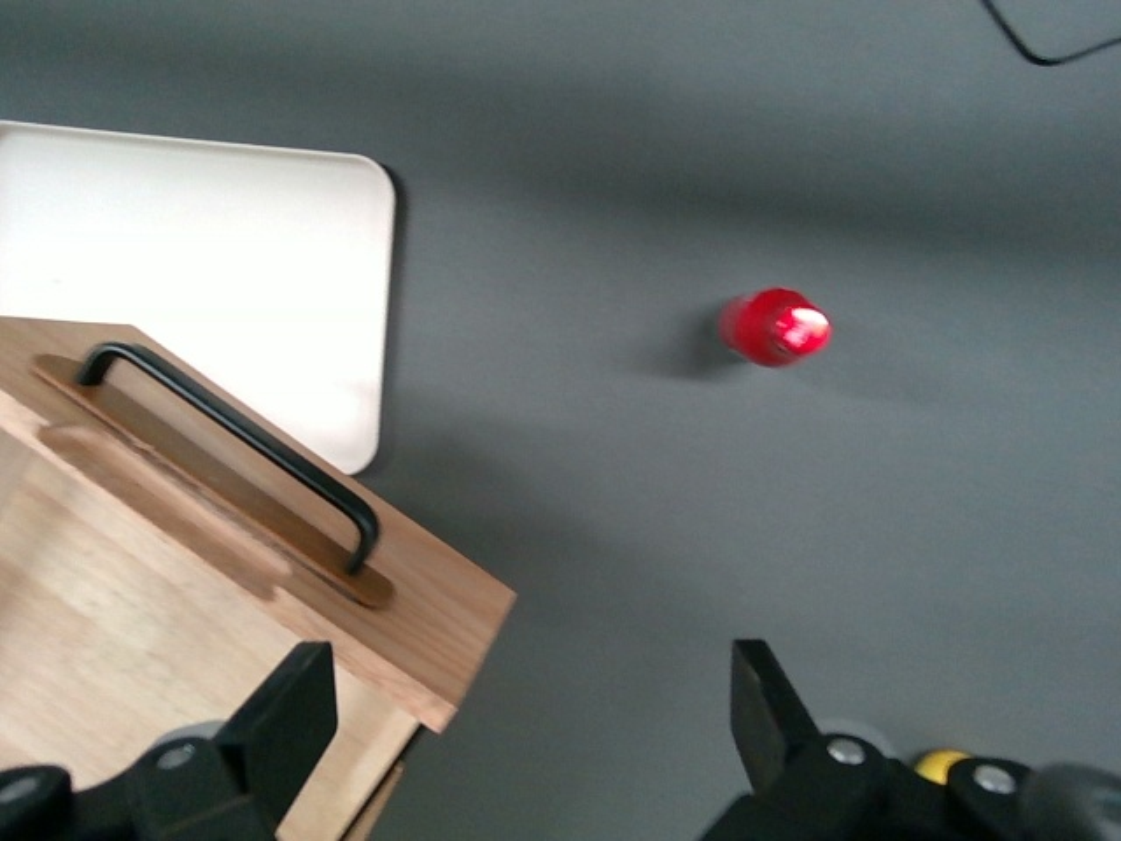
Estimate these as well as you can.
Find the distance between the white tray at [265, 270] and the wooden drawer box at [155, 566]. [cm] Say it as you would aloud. twenty-eight centimetres
